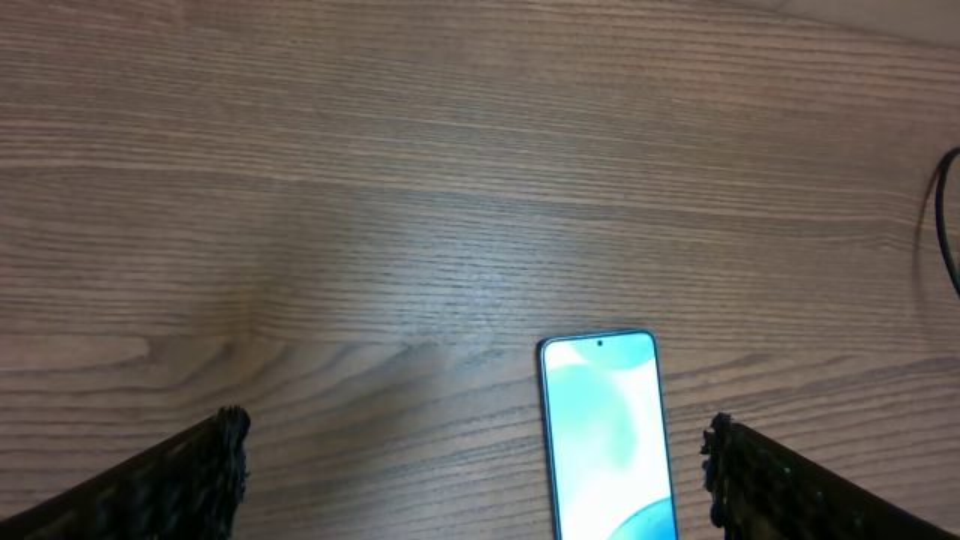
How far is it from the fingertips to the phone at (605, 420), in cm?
21.2
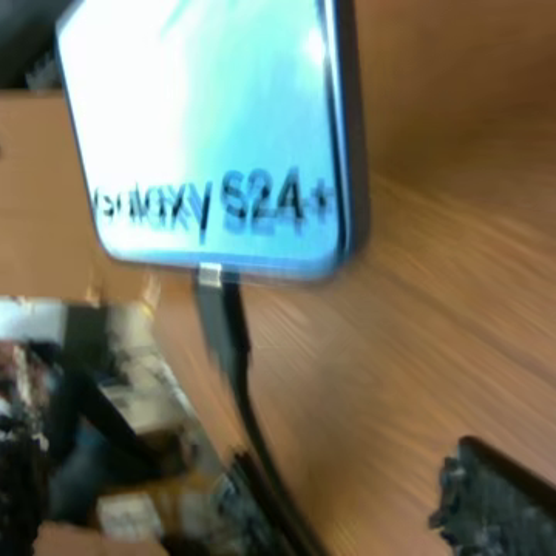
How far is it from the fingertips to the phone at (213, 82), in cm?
6.9
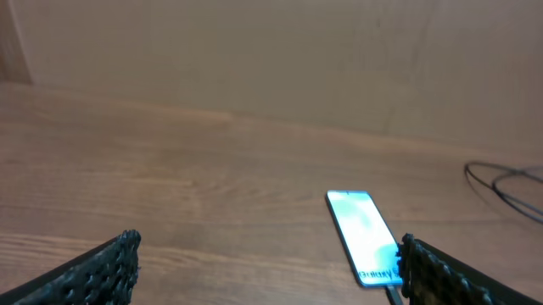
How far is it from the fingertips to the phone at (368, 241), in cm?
31.5
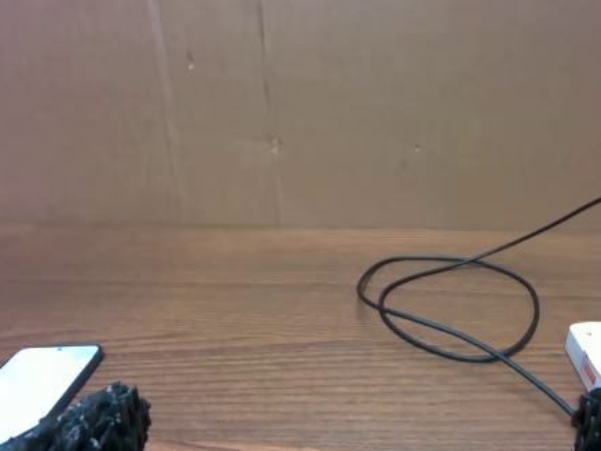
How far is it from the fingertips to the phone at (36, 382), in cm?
37.7
